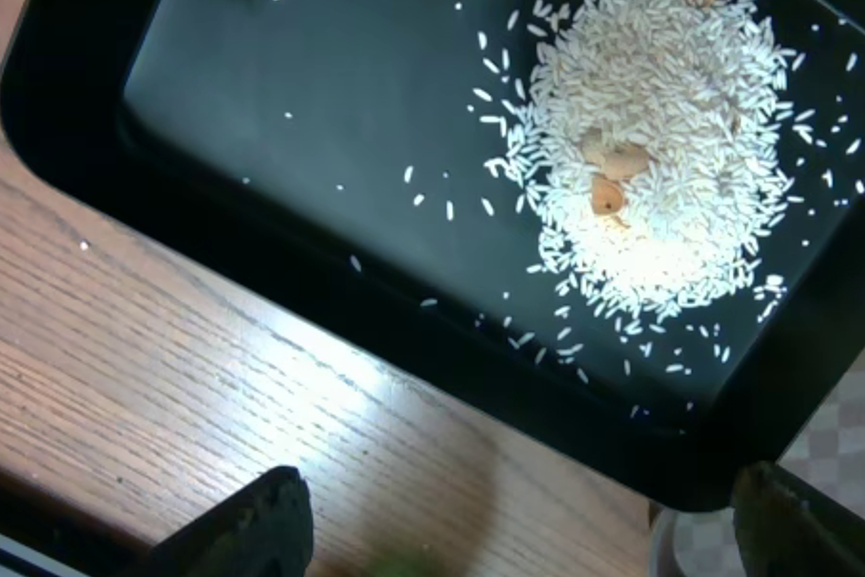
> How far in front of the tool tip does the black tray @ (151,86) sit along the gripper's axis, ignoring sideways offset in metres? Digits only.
0.149
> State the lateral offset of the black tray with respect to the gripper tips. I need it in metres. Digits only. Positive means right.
-0.126
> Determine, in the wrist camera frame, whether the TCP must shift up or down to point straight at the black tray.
up
